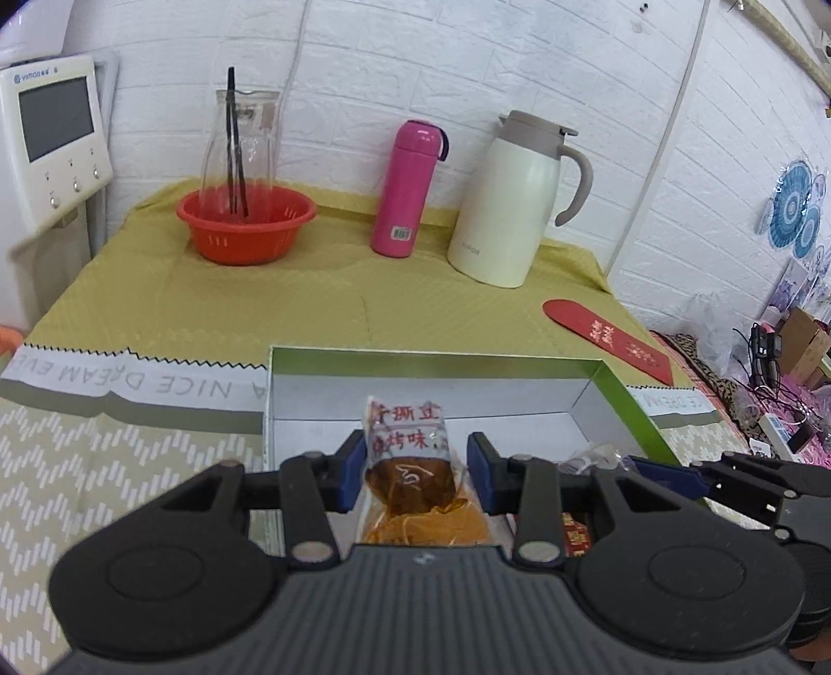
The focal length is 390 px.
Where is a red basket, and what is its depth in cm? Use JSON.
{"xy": [245, 228], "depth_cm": 36.4}
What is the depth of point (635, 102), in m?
0.522
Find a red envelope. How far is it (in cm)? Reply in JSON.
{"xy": [607, 335], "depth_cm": 53.1}
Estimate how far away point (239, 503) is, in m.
0.073
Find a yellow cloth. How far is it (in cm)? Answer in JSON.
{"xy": [259, 296], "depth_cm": 37.5}
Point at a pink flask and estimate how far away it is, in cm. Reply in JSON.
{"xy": [410, 189], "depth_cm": 49.3}
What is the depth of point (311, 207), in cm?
45.1
